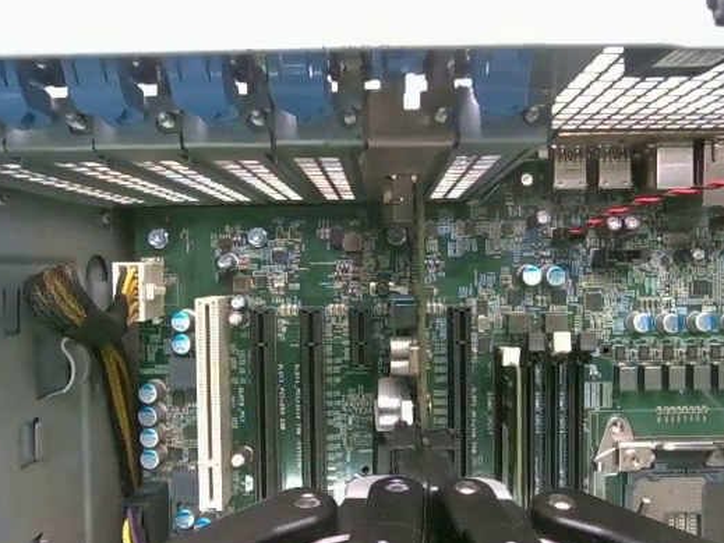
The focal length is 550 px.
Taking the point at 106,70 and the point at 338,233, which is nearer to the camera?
the point at 106,70

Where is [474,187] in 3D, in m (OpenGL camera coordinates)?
(0.040, 0.029, -0.191)

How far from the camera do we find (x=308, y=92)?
0.113 metres

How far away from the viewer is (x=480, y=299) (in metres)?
0.229

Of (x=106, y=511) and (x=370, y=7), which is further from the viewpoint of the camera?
(x=106, y=511)

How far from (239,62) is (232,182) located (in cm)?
5.8

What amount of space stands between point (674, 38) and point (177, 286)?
0.203 metres

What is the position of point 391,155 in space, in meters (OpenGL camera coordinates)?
(0.007, 0.028, -0.135)

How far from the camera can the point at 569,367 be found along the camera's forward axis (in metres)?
0.222

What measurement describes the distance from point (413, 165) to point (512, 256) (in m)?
0.098

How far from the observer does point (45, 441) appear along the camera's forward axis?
0.185 meters

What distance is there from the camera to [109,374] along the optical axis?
0.712ft

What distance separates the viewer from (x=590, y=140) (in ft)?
0.664

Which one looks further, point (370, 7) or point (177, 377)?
point (177, 377)

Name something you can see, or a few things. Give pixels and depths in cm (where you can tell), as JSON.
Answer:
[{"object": "silver processor socket", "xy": [682, 454], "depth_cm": 22.3}, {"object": "green motherboard", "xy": [320, 237], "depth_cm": 23.3}, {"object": "gpu", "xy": [421, 286]}]

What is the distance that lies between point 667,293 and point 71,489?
0.804ft

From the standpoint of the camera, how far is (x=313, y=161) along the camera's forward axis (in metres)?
0.142

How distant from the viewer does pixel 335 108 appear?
4.83 inches
